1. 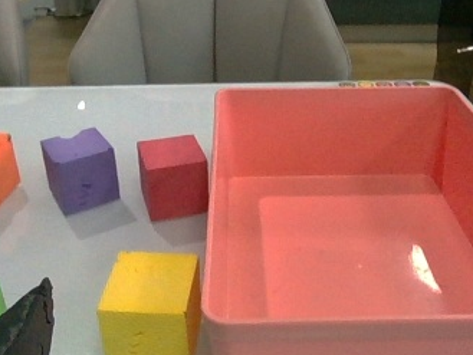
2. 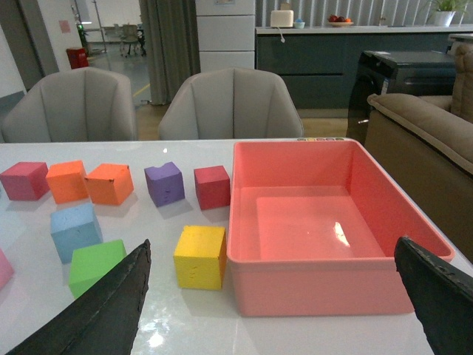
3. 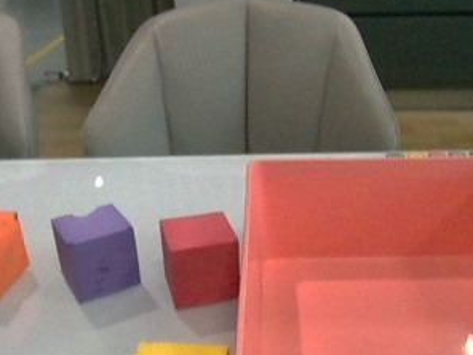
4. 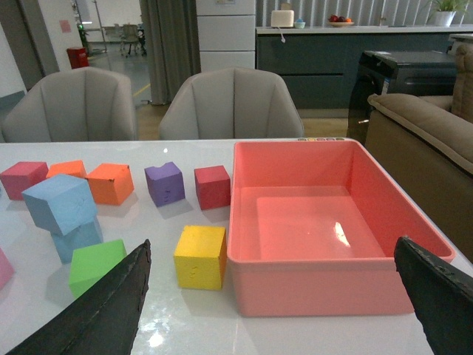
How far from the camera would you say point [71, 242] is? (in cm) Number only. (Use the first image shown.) 54.8
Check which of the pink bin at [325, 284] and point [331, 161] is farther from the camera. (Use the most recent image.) point [331, 161]
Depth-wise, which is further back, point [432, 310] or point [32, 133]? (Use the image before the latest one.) point [32, 133]
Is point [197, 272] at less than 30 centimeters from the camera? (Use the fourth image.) No
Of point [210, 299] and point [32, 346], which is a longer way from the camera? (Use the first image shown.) point [210, 299]
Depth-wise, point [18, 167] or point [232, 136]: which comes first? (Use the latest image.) point [18, 167]
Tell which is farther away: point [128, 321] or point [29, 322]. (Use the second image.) point [29, 322]
